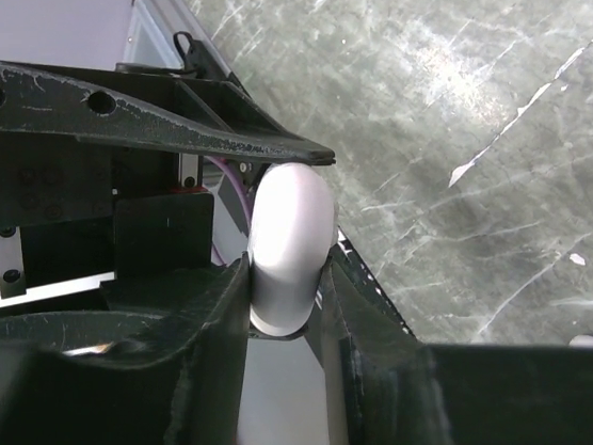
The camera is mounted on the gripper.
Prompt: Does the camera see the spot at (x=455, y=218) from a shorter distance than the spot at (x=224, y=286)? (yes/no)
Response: no

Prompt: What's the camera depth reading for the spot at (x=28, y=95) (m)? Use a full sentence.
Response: From the lens, the spot at (x=28, y=95) is about 0.137 metres away.

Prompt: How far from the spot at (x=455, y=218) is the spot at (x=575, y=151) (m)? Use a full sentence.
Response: The Euclidean distance from the spot at (x=575, y=151) to the spot at (x=455, y=218) measures 0.084 metres.

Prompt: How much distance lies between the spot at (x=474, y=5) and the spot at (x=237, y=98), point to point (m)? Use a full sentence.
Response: The distance of the spot at (x=474, y=5) from the spot at (x=237, y=98) is about 0.177 metres.

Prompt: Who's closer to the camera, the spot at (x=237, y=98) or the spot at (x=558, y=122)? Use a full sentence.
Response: Checking the spot at (x=237, y=98) against the spot at (x=558, y=122), the one with less depth is the spot at (x=237, y=98).

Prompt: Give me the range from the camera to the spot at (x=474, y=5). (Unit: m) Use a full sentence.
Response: From the viewpoint of this photo, the spot at (x=474, y=5) is 0.259 metres away.

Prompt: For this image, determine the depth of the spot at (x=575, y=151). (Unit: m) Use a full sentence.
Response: The spot at (x=575, y=151) lies at roughly 0.229 metres from the camera.

